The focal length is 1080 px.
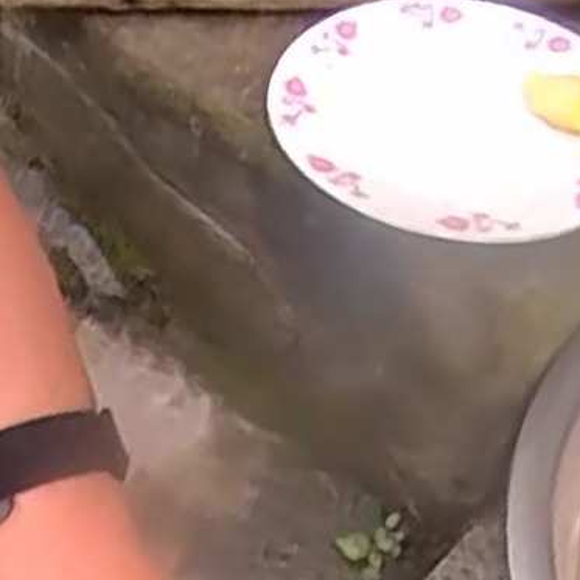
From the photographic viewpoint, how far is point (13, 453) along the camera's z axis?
0.34 m

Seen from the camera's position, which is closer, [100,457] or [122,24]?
[100,457]

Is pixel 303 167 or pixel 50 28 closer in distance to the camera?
pixel 303 167

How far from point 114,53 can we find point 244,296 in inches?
5.79

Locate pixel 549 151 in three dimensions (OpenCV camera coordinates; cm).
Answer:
(11.9, -6.3, 49.2)

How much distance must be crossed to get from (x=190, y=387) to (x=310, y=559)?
0.14 meters

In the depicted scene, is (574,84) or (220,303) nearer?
(574,84)

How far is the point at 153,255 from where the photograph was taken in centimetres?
65.7

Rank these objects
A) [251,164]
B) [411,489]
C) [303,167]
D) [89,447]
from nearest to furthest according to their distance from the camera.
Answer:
[89,447] < [303,167] < [251,164] < [411,489]

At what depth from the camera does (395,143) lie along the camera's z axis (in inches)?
19.30

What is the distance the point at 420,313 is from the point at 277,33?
17.0cm

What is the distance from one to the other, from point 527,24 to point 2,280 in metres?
0.33

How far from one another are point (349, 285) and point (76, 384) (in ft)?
0.63

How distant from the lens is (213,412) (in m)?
0.67

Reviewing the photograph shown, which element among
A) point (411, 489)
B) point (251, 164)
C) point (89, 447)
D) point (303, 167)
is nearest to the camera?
point (89, 447)

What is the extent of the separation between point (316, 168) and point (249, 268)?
0.12 m

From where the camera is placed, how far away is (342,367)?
564mm

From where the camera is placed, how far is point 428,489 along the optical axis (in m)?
0.57

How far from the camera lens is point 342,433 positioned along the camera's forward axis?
0.60 m

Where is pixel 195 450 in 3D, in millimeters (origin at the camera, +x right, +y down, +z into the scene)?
(-58, 97, 654)

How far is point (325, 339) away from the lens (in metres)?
0.56

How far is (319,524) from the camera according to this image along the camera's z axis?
0.62 m

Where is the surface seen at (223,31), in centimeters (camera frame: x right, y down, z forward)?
(-3.4, -13.3, 55.5)
